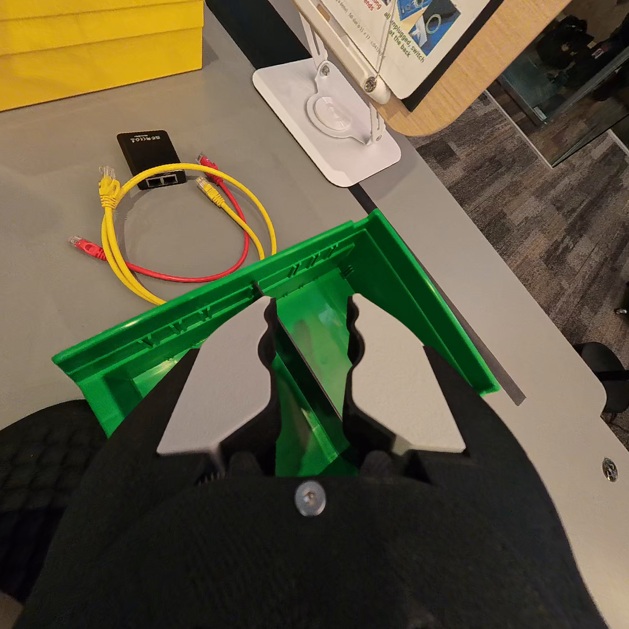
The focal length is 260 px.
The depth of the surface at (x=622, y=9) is two hundred twenty-three centimetres.
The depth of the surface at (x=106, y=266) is twenty-seven centimetres.
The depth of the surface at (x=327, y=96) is forty-two centimetres.
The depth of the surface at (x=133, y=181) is twenty-eight centimetres.
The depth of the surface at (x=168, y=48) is thirty-three centimetres.
